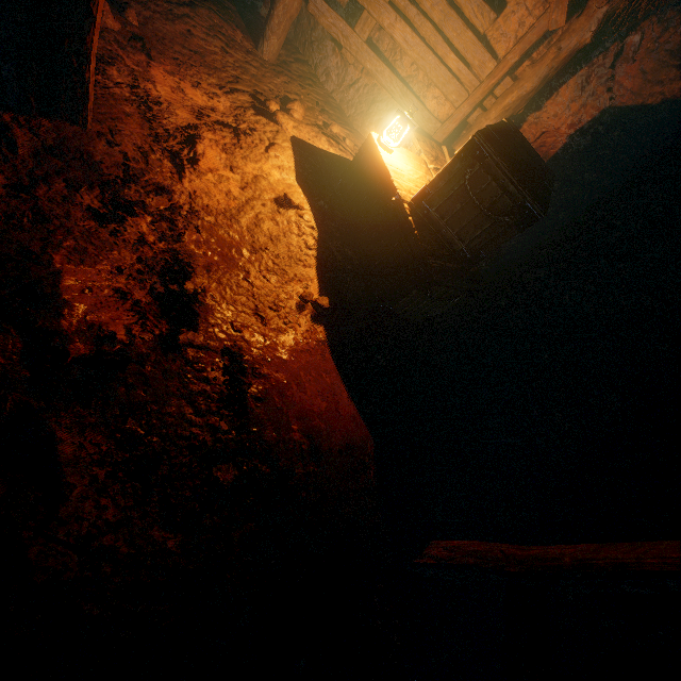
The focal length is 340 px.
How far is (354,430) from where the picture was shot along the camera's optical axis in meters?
3.03

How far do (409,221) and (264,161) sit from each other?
74.9 inches

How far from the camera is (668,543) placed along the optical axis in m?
1.63

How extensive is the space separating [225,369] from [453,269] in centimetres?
248

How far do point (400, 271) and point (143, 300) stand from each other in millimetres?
2443

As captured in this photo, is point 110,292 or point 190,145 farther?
point 190,145

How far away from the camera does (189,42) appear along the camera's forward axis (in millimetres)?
4465

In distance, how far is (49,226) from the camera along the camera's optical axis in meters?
2.36

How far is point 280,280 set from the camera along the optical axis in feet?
11.6

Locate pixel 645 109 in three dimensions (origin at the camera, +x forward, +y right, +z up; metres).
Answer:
(4.80, 4.30, 3.26)

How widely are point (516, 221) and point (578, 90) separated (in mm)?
3754

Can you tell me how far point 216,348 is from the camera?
2713 millimetres

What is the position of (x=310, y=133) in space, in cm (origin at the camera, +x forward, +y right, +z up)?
(481, -43, 292)

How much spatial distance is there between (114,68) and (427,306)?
414cm

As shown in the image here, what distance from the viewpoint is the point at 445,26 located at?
4805 millimetres

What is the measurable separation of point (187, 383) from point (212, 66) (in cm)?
455

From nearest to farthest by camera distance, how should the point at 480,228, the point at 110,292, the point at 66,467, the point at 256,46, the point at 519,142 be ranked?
the point at 66,467 < the point at 110,292 < the point at 480,228 < the point at 519,142 < the point at 256,46

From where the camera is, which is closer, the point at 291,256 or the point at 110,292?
the point at 110,292

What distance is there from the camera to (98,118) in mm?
2977

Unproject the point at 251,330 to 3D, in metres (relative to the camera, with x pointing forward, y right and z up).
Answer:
(3.02, -0.79, 0.09)

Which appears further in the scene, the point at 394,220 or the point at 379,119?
the point at 379,119

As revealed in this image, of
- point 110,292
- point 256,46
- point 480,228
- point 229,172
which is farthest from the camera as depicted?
point 256,46

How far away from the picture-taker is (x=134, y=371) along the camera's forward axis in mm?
2270
